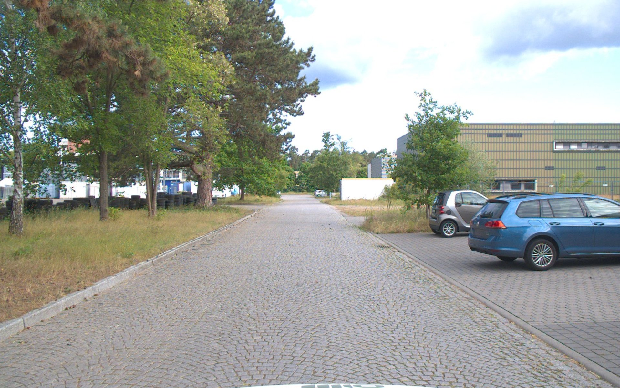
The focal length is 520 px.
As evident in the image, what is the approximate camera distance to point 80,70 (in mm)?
9324

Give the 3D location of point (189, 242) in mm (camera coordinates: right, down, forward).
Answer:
(-3789, 1469, 15707)

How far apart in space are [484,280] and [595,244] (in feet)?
9.17

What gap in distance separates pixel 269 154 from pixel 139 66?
30.5 m

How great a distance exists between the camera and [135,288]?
8.77 m

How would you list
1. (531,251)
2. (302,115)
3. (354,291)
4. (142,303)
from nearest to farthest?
(142,303), (354,291), (531,251), (302,115)

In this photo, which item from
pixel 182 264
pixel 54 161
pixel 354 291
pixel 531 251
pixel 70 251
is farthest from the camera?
pixel 54 161

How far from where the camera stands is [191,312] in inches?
266

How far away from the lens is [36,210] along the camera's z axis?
20.3 metres

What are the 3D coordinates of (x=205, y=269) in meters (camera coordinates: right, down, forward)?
(-2.24, 1.52, 10.62)

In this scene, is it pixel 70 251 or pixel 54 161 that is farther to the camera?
pixel 54 161

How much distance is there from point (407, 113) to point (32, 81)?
1405cm

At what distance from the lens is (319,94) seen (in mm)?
34894

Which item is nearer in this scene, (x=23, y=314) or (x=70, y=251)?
(x=23, y=314)

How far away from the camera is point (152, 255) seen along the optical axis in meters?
12.0

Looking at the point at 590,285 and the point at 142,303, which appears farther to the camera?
the point at 590,285

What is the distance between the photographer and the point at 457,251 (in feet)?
46.1

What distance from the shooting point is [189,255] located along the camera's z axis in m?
13.5

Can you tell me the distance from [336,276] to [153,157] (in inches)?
532

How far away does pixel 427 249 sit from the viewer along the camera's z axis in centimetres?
1490

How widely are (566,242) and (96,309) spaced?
8790 mm

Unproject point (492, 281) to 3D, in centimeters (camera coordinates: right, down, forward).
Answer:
(324, 157, 954)

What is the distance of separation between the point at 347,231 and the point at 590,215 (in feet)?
36.5
